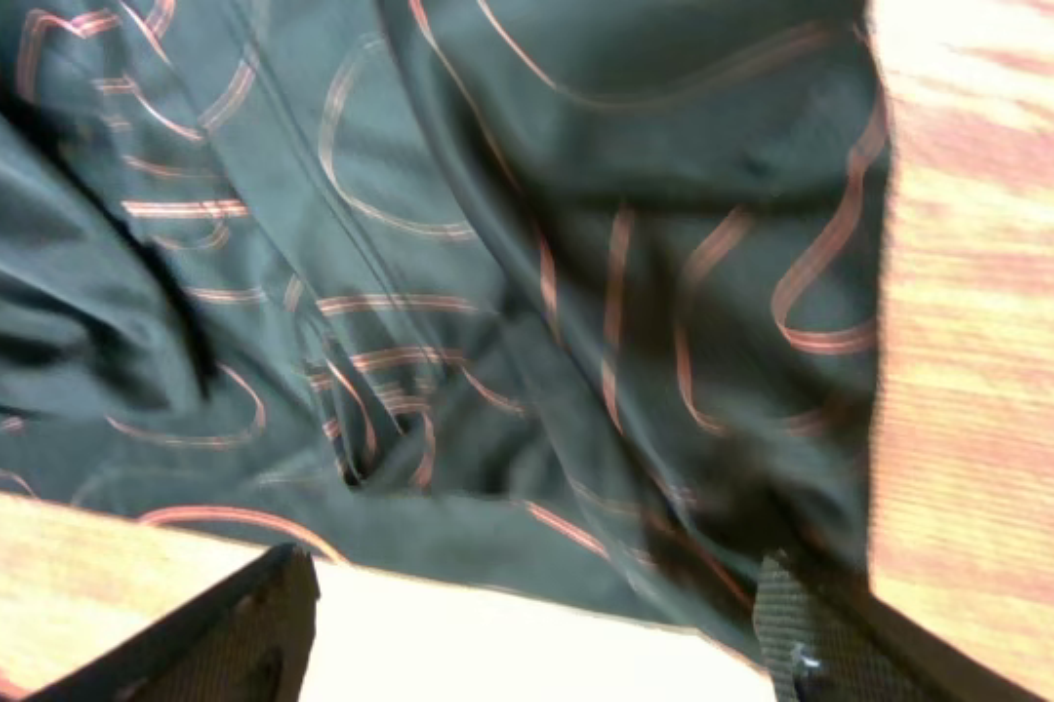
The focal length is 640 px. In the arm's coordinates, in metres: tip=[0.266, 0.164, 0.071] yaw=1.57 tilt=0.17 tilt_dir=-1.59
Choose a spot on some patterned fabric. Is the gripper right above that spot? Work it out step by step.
Patterned fabric: at (504, 213)
Going straight down, the gripper lands at: (586, 366)
Error right in the image ~ -0.018 m
Error up in the image ~ 0.040 m
Image right, in the arm's axes = (cos(yaw), sin(yaw)) = (cos(1.57), sin(1.57)) = (0.001, 1.000)
Image up, in the arm's axes = (-sin(yaw), cos(yaw)) = (-1.000, 0.001)
Move = error right * image right + error up * image up = -0.018 * (0.001, 1.000) + 0.040 * (-1.000, 0.001) = (-0.040, -0.018) m
New position = tip + move = (0.266, 0.164) + (-0.040, -0.018) = (0.226, 0.146) m
Length of the move = sqrt((-0.040)**2 + (-0.018)**2) = 0.044 m
Lined up (within 0.02 m)? 0.044 >= 0.02, so no
